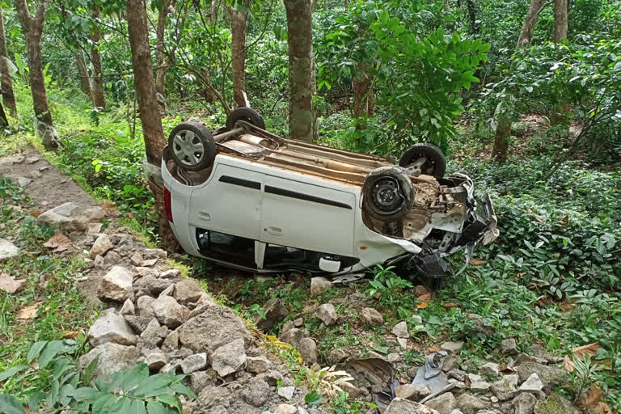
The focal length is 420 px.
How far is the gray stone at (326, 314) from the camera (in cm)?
428.1
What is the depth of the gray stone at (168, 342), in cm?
308.6
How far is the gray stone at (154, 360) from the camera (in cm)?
278.5
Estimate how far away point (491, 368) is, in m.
3.613
